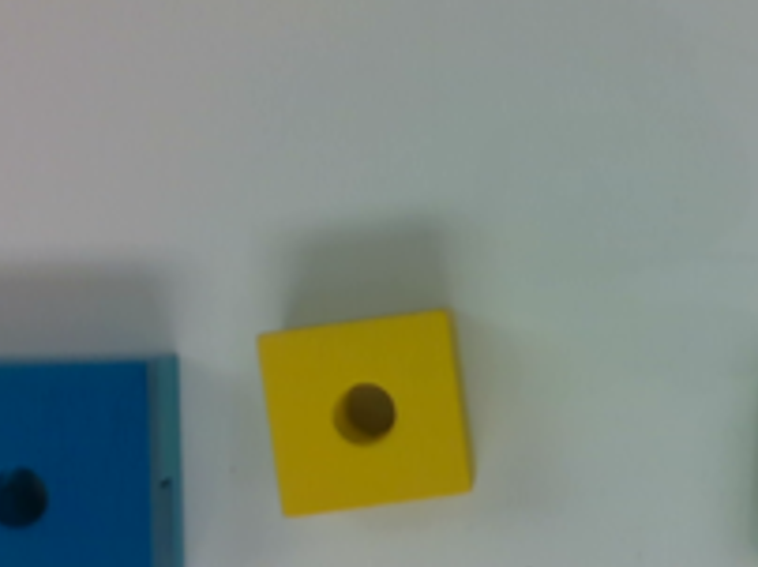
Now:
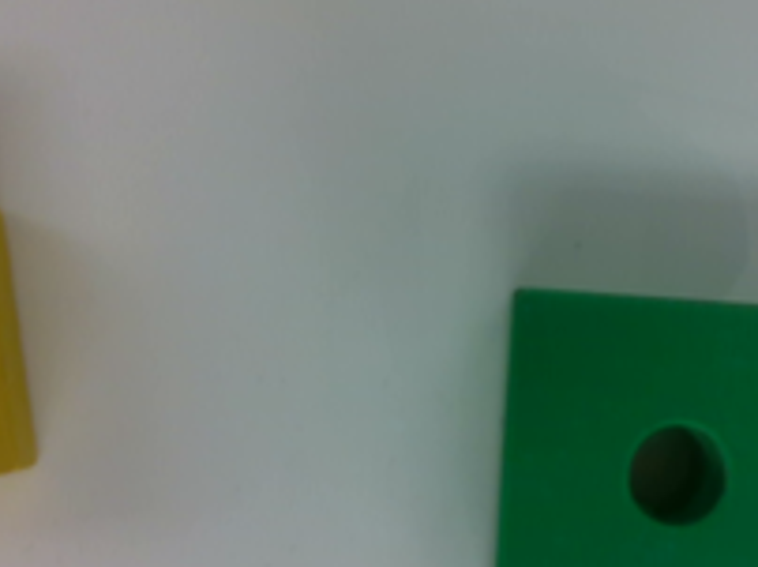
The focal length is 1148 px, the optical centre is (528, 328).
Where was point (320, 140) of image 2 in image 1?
[659, 259]
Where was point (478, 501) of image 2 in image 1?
out of view
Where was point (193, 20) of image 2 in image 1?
[575, 181]
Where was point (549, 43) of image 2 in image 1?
out of view
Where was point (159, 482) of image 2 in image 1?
[554, 485]
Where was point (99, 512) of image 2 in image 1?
[516, 504]
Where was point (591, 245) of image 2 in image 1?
out of view
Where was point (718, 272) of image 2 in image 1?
out of view
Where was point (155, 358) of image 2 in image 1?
[551, 404]
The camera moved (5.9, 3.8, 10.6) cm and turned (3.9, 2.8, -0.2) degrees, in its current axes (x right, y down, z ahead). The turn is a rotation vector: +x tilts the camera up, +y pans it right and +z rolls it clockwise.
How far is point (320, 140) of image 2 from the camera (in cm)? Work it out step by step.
In image 1: (659, 259)
Lens distortion: small
Without the rotation = (659, 259) rotated by (-3.9, -2.8, 0.2) degrees = (602, 338)
Shift in x = 602 - 320 = 282 px
Pixels from centre = 602 - 528 = 74 px
Depth = (focal length × move right - pixels from centre × move ahead) / shift = (1148 × 5.9 - 74 × 10.6) / 282 = (6773.2 - 784.4) / 282 = 5988.8 / 282 = 21.2 cm
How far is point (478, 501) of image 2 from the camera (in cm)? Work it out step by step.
In image 1: out of view, so can't triangulate
Depth ≈ 21.3 cm
